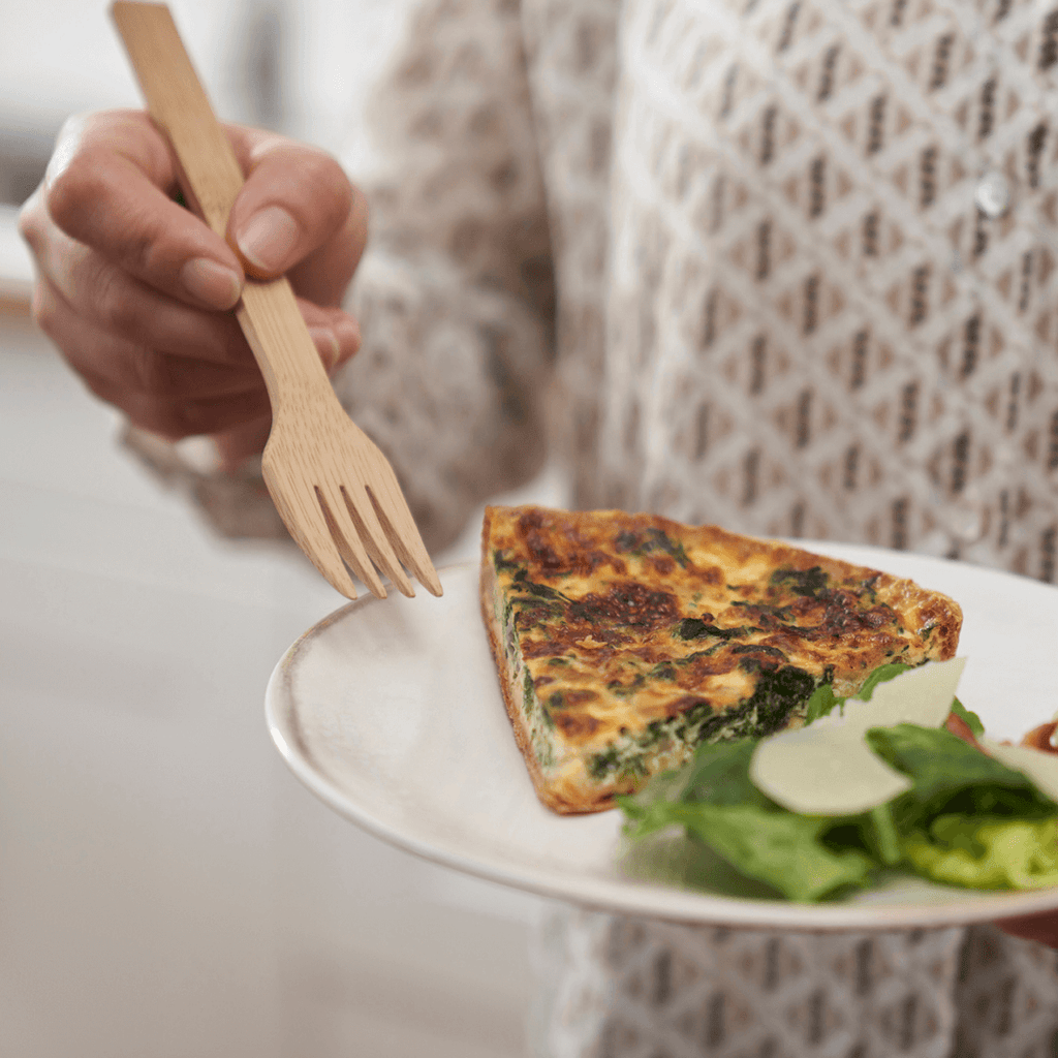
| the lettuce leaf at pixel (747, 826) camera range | 12 inches. |
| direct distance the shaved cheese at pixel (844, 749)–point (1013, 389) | 9 inches. |
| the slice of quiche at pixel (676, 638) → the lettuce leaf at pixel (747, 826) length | 3 inches. |
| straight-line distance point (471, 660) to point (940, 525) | 8 inches. |
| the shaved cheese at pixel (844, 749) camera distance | 13 inches. |
